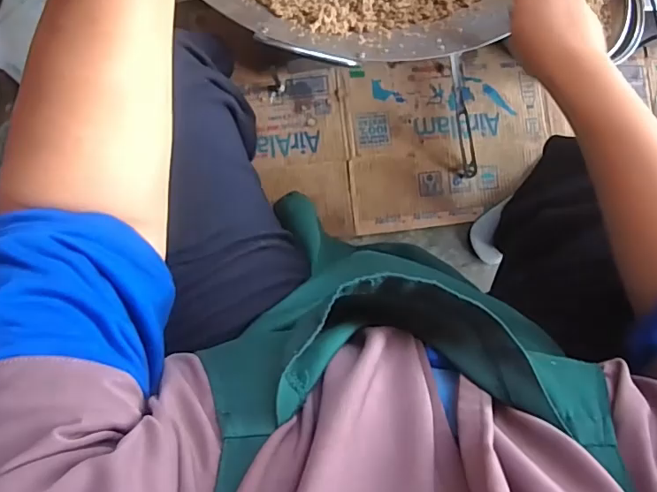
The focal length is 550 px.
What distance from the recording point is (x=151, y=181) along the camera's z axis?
30.7 centimetres

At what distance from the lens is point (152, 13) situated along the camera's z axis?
0.808 feet

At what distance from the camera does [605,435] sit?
221 millimetres

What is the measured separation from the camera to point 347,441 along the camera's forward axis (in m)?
0.199

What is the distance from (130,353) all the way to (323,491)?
11.4 centimetres

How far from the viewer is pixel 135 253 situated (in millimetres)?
275

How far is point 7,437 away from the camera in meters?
0.156

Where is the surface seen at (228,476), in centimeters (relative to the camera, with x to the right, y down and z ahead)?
(-3.8, 8.8, 19.2)

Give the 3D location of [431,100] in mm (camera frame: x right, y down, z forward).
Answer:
(169, -237, 864)

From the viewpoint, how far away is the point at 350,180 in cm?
87.0

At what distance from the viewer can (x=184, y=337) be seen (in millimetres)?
363

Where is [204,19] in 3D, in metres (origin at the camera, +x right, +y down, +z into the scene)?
(-0.204, -0.363, 0.817)

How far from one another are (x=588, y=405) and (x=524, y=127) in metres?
0.723

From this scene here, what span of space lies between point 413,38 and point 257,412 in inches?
20.04

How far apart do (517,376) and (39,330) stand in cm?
21.5

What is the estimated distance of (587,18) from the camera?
1.245 ft
